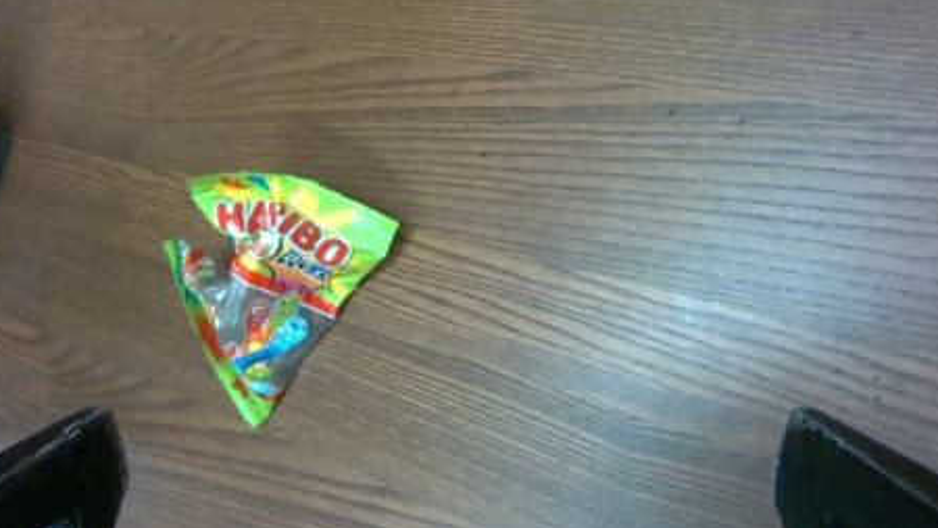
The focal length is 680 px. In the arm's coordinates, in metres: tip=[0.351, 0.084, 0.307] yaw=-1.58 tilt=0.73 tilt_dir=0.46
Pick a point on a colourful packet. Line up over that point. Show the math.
Colourful packet: pixel (311, 241)
Where the gripper would land: (662, 363)
Offset right in the picture ≈ -0.211 m
Offset up in the picture ≈ 0.076 m
Picture right, in the arm's axes = (cos(yaw), sin(yaw)) = (cos(-1.58), sin(-1.58)) = (-0.009, -1.000)
Picture up, in the arm's axes = (-sin(yaw), cos(yaw)) = (1.000, -0.009)
Move = offset right · picture right + offset up · picture up = -0.211 · (-0.009, -1.000) + 0.076 · (1.000, -0.009) = (0.078, 0.210) m
New position = tip + move = (0.351, 0.084) + (0.078, 0.210) = (0.429, 0.294) m
Distance to move = √(0.078² + 0.210²) = 0.224 m
Lined up to begin with (within 0.02 m)? 0.224 ≥ 0.02, so no
